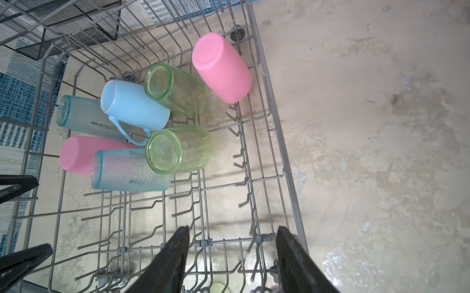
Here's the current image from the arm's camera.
(1) Is the green cup located at (180, 92) less than 15 cm wide from edge to edge?
Solution: yep
(2) To bring the yellow-green dimpled plastic tumbler located at (180, 148) over to the green cup located at (180, 92), does the robot need to move it down or up in the image?
Solution: up
(3) With the gripper camera view in mind, would the yellow-green dimpled plastic tumbler located at (180, 148) be wider than 3 cm?
Solution: yep
